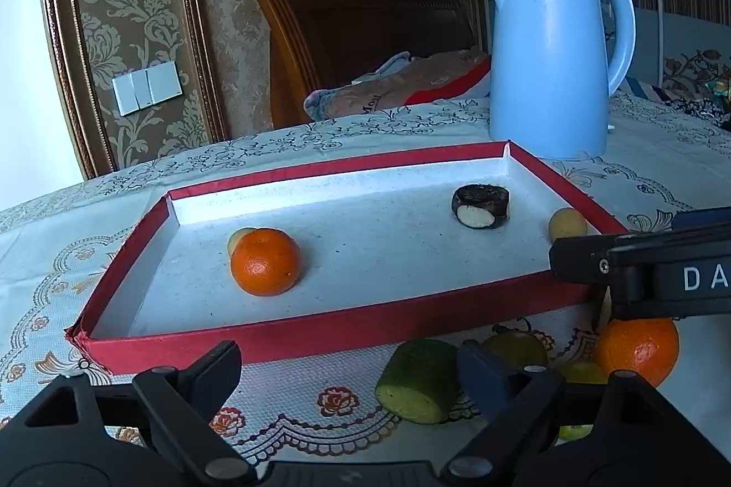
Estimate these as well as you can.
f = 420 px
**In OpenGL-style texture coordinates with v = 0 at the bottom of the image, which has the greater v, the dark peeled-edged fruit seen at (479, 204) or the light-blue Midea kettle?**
the light-blue Midea kettle

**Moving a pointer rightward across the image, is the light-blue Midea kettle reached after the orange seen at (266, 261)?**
yes

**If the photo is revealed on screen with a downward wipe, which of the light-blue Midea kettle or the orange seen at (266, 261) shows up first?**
the light-blue Midea kettle

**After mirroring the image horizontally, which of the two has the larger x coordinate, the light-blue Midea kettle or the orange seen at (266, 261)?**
the orange

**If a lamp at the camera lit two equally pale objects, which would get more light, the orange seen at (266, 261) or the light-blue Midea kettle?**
the orange

